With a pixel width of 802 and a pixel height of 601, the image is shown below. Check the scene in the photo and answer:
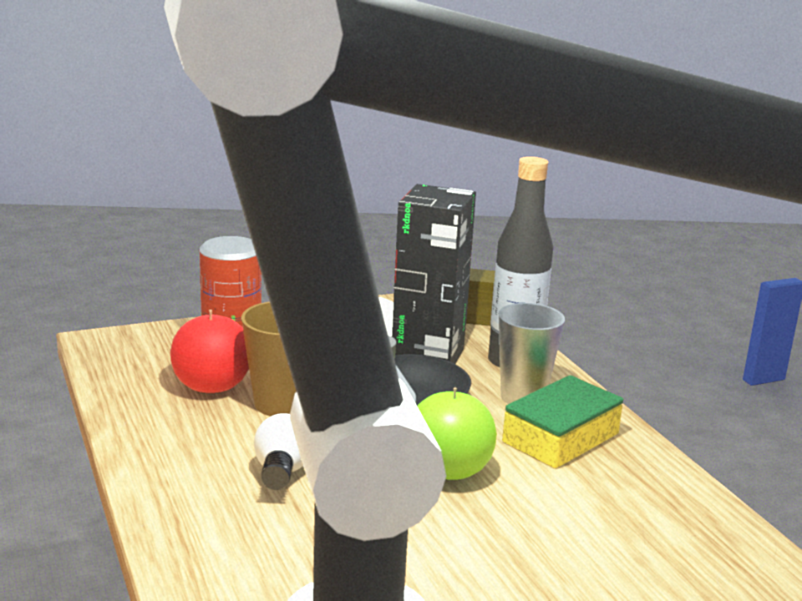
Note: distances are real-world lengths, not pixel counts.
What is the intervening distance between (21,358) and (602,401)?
72.37 inches

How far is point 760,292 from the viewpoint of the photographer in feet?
8.304

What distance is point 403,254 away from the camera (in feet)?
3.777

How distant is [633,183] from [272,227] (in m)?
3.195

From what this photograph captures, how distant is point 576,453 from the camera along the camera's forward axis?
103.9cm

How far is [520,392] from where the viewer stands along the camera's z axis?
3.681 ft

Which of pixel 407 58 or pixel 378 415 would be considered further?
pixel 378 415

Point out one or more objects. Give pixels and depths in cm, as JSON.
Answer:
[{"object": "cup", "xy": [527, 347], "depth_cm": 109.5}, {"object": "sponge", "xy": [562, 420], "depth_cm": 102.7}]

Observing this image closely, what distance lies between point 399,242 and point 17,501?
1203mm

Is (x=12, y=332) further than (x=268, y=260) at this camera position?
Yes

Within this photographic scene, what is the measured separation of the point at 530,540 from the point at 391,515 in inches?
10.69

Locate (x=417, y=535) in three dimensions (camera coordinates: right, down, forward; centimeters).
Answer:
(1.4, 19.7, 91.6)

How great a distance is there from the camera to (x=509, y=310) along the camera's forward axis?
113.7 cm

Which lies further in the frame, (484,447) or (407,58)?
(484,447)

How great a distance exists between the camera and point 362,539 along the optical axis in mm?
682

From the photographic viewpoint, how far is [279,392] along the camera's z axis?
107.2cm

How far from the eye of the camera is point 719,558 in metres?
0.906

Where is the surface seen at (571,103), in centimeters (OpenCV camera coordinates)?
(9.7, -11.3, 62.4)
